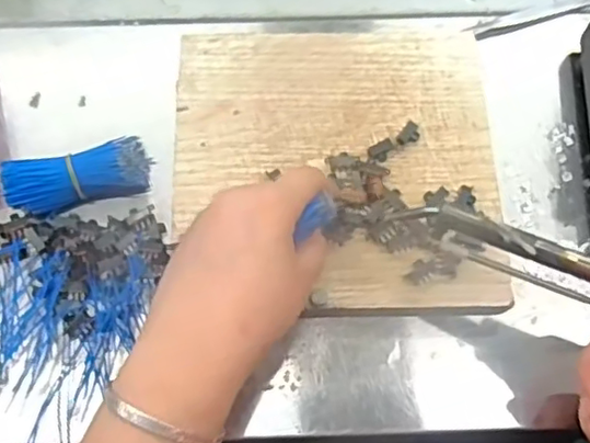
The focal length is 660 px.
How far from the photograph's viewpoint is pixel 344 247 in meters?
0.415

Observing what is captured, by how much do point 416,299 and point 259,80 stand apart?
182mm

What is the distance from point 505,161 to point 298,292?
197mm

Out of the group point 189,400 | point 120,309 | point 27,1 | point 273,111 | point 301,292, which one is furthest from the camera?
point 27,1

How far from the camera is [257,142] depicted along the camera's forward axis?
44.0cm

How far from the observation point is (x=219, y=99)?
0.450 metres

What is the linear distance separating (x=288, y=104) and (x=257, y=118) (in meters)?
0.023

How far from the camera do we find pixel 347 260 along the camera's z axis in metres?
0.413

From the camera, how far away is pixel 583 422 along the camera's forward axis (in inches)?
14.66

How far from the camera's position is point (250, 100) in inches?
17.73

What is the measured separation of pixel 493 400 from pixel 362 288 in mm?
163

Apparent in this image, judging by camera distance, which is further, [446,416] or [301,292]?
[446,416]

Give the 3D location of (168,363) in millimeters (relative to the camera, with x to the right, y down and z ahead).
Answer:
(-59, 66, 306)

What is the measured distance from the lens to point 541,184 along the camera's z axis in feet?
1.499

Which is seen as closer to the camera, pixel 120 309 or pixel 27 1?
pixel 120 309

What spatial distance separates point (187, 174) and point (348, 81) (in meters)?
0.129

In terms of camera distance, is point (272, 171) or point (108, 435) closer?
point (108, 435)

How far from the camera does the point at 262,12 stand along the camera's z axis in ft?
1.636

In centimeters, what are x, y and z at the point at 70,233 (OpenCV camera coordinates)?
(-14.2, 0.7, 41.5)

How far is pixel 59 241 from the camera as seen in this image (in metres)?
0.409

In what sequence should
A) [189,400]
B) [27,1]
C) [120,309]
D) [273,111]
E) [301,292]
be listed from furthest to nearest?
1. [27,1]
2. [273,111]
3. [120,309]
4. [301,292]
5. [189,400]

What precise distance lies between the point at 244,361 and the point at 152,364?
44 millimetres

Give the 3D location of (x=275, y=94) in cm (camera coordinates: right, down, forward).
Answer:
(-1.4, -8.7, 45.2)
